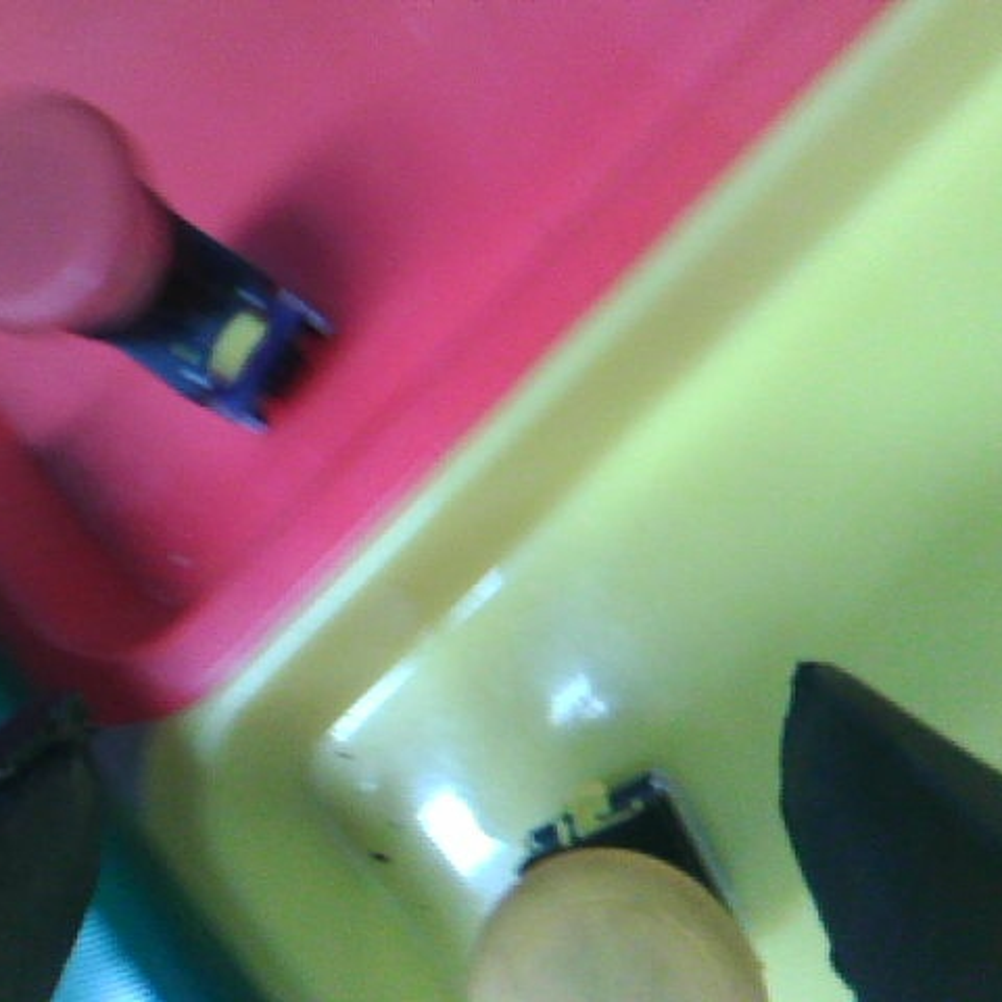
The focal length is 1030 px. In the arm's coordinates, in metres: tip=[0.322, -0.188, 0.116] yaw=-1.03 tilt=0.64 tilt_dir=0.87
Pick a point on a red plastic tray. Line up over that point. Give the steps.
Red plastic tray: pixel (445, 168)
Spot straight below the gripper: (564, 743)
Offset right in the picture ≈ -0.020 m
Offset up in the picture ≈ 0.125 m
Picture right, in the arm's axes = (cos(yaw), sin(yaw)) = (cos(-1.03), sin(-1.03)) = (0.515, -0.857)
Picture up, in the arm's axes = (-sin(yaw), cos(yaw)) = (0.857, 0.515)
Move = offset right × picture right + offset up × picture up = -0.020 × (0.515, -0.857) + 0.125 × (0.857, 0.515) = (0.097, 0.082) m
Target = tip + move = (0.322, -0.188) + (0.097, 0.082) = (0.419, -0.106) m
Length of the move = √(0.097² + 0.082²) = 0.127 m
Already lined up (within 0.02 m)? 0.127 ≥ 0.02, so no
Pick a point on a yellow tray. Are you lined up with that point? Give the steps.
Yellow tray: pixel (817, 443)
Spot straight below the gripper: (564, 743)
Offset right in the picture ≈ 0.053 m
Offset up in the picture ≈ 0.057 m
Picture right, in the arm's axes = (cos(yaw), sin(yaw)) = (cos(-1.03), sin(-1.03)) = (0.515, -0.857)
Picture up, in the arm's axes = (-sin(yaw), cos(yaw)) = (0.857, 0.515)
Move = offset right × picture right + offset up × picture up = 0.053 × (0.515, -0.857) + 0.057 × (0.857, 0.515) = (0.076, -0.016) m
Target = tip + move = (0.322, -0.188) + (0.076, -0.016) = (0.398, -0.204) m
Length of the move = √(0.076² + (-0.016)²) = 0.078 m
Lined up (within 0.02 m)? 0.078 ≥ 0.02, so no
